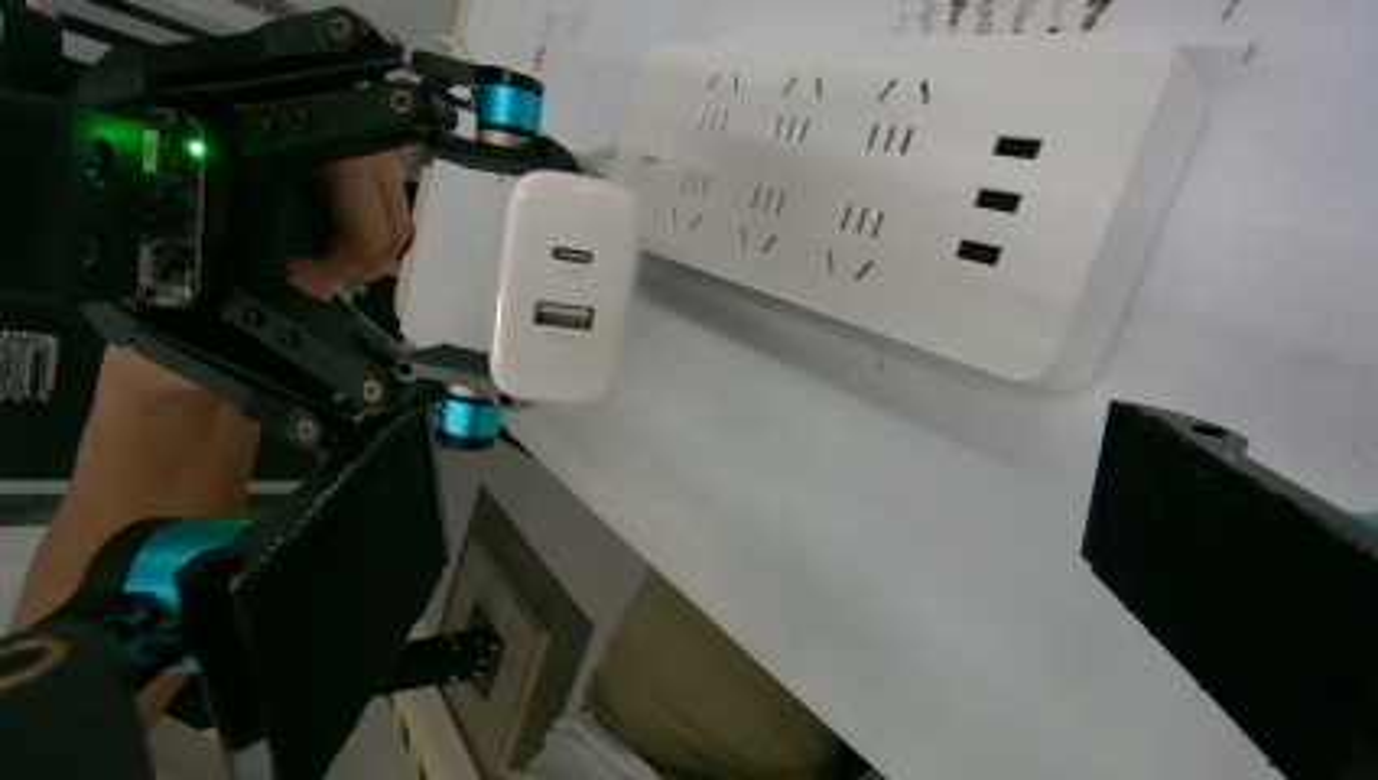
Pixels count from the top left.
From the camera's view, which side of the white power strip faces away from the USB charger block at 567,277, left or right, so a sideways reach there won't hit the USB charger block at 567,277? right
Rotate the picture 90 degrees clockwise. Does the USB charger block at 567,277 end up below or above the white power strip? above
